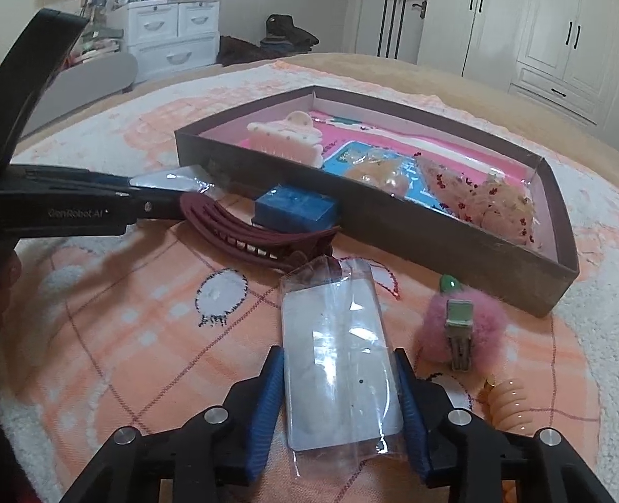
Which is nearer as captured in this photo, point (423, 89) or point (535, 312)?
point (535, 312)

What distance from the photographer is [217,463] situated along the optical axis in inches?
2.33

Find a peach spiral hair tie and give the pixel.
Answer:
(509, 403)

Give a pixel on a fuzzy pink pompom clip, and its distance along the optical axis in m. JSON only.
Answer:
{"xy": [463, 332], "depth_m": 0.100}

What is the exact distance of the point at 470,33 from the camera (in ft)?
5.866

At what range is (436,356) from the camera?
0.394 feet

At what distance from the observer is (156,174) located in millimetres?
188

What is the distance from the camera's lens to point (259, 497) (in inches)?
3.04

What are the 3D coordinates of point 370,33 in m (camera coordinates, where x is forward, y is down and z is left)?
(2.663, -2.292, -0.565)

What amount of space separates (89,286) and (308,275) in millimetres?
124

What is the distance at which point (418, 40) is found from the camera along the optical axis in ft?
7.854

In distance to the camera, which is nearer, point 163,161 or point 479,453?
point 479,453

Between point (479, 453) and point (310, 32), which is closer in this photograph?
point (479, 453)

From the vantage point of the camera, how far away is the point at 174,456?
0.061 meters

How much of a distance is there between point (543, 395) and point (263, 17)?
263.1cm

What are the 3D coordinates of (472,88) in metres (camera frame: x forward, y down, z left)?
(0.946, -0.627, -0.587)

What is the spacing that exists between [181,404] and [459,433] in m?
0.095

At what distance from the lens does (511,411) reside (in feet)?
0.296

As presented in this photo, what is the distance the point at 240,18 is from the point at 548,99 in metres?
2.356
